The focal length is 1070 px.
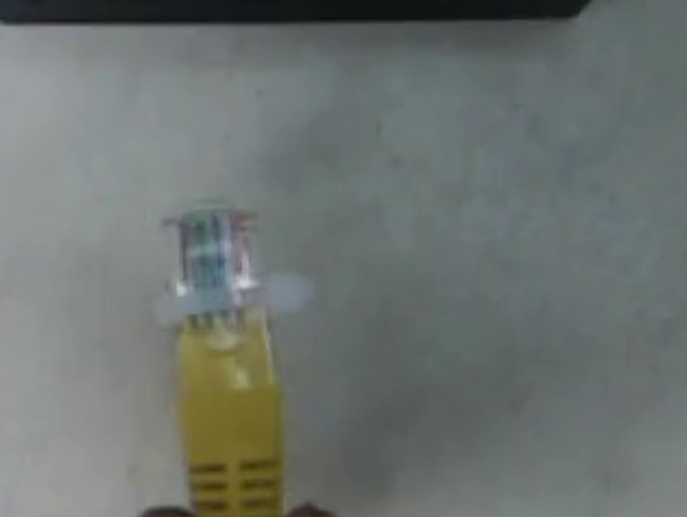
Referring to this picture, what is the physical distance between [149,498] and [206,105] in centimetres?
5.6

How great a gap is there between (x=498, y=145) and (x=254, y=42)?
0.038 metres

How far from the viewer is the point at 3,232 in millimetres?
147

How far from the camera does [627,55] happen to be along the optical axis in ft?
0.521

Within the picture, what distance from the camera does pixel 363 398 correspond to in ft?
0.487

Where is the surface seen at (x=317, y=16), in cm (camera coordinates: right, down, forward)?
(-0.4, -3.4, 15.2)

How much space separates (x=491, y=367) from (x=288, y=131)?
0.142 feet

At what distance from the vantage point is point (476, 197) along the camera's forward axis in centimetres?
15.4

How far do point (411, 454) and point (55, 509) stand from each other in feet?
0.161

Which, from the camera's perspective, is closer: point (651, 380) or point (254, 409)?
point (254, 409)

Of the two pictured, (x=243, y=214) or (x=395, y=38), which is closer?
(x=243, y=214)

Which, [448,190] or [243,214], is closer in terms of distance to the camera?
[243,214]

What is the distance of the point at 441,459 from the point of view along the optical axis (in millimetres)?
148

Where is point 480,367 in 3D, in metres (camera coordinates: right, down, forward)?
(0.019, 0.015, 0.150)

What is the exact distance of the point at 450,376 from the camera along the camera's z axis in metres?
0.150

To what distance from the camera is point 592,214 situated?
0.155m

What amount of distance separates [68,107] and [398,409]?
6.3 centimetres

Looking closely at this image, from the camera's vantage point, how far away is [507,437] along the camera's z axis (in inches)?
5.88

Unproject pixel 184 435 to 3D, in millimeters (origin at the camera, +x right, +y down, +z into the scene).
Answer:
(-17, 19, 112)

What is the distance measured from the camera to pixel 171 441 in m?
0.145

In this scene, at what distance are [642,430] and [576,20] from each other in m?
0.058
